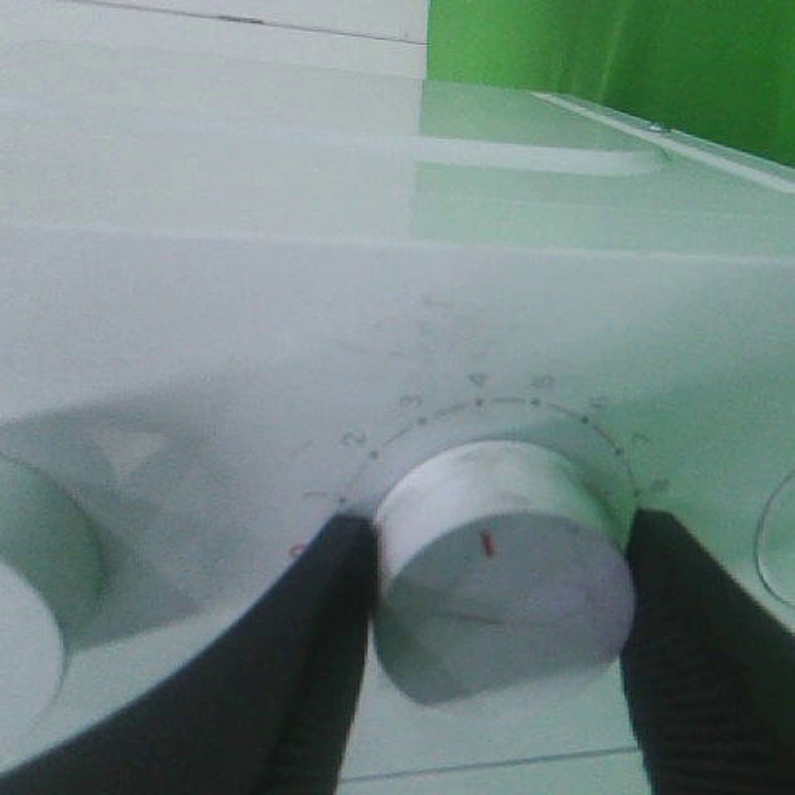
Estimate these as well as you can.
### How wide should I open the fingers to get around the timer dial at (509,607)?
That'd be about 3.1 centimeters.

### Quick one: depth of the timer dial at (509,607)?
Around 10.6 centimeters.

